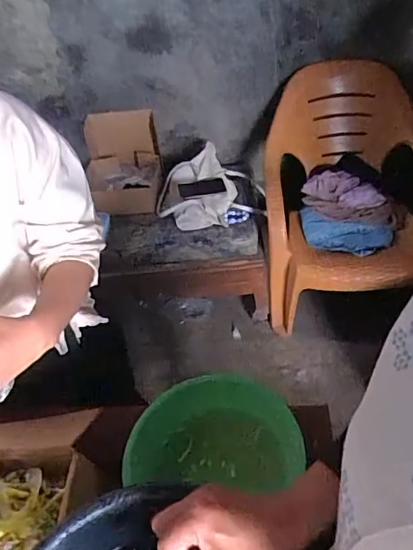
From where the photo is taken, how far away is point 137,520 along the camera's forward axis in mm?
492

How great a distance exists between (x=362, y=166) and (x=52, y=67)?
1142 mm

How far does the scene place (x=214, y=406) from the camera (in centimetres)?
70.6

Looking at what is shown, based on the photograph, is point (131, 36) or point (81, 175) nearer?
point (81, 175)

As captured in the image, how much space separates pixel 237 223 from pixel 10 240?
1.02 meters

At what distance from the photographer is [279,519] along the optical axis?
392 millimetres

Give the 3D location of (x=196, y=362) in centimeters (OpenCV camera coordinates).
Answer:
(-3.1, 29.1, 163.7)

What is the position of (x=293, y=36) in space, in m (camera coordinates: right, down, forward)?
(0.316, -0.871, 1.682)

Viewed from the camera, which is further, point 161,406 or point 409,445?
point 161,406

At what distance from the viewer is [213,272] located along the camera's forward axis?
5.075ft

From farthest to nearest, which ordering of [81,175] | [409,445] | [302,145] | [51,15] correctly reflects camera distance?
[302,145] → [51,15] → [81,175] → [409,445]

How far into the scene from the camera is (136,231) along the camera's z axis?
1.53 meters

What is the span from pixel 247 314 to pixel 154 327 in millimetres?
324

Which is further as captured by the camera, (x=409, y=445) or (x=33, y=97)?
(x=33, y=97)

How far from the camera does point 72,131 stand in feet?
5.64

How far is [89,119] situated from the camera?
171.0cm

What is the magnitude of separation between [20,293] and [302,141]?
3.972 feet

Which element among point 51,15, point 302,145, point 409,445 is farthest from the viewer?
point 302,145

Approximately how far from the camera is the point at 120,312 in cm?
158.6

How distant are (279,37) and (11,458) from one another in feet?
5.20

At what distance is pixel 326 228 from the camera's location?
158.6cm

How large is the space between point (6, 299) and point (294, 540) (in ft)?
1.53

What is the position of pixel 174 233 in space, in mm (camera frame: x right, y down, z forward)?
(-103, -137, 1556)
